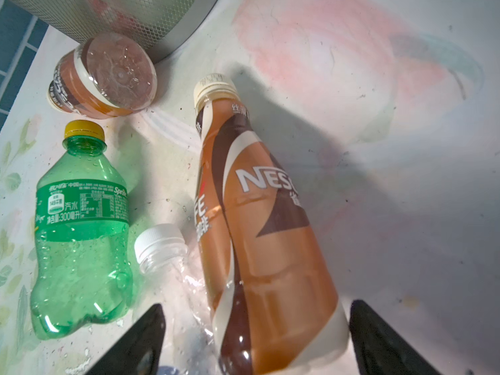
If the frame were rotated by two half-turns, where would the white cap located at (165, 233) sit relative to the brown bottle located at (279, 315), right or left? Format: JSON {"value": "left"}
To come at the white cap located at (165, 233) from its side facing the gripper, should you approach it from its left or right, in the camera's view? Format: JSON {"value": "right"}
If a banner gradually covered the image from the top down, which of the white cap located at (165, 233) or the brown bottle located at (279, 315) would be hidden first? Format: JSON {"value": "the white cap"}
